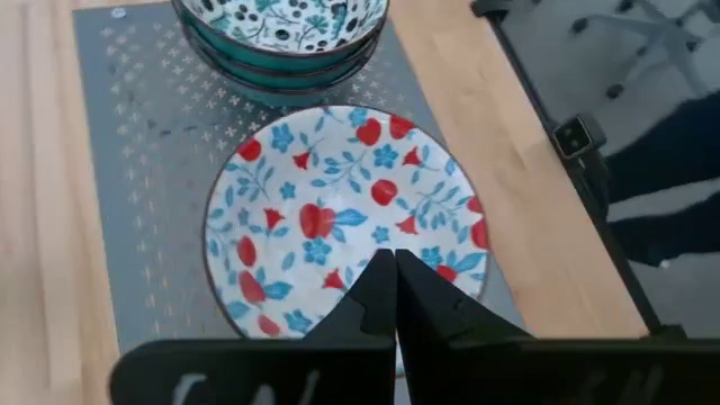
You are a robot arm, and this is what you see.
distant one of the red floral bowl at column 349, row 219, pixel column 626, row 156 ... pixel column 626, row 156
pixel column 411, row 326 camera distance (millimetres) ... 78
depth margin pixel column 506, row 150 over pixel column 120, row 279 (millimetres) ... 268
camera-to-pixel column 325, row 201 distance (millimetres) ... 197
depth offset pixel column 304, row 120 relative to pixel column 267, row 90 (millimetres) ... -34
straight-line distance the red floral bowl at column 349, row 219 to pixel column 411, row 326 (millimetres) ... 123
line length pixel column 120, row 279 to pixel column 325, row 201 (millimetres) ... 123
